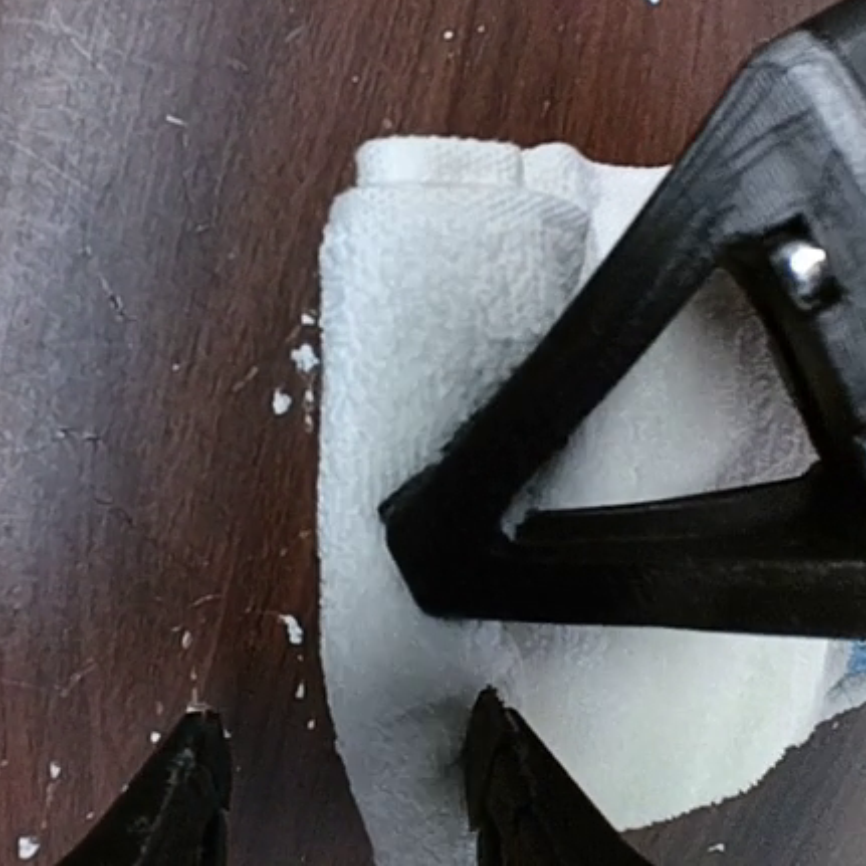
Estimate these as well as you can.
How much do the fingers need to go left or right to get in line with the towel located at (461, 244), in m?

Right by 0.015 m

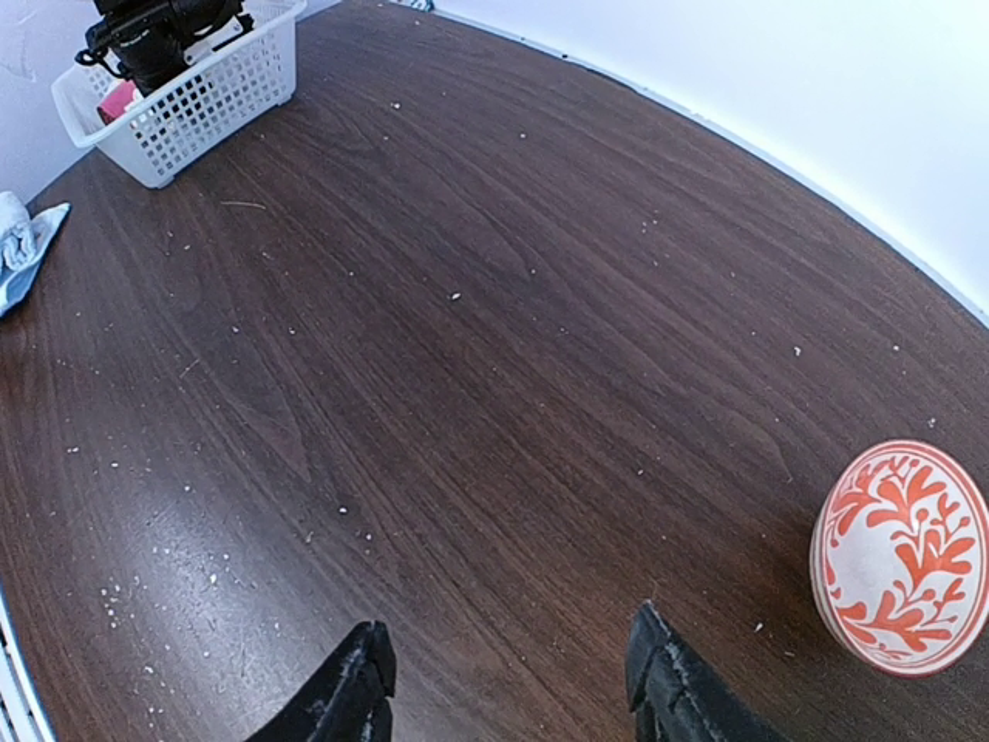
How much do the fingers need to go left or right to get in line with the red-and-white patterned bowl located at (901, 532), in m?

Right by 0.216 m

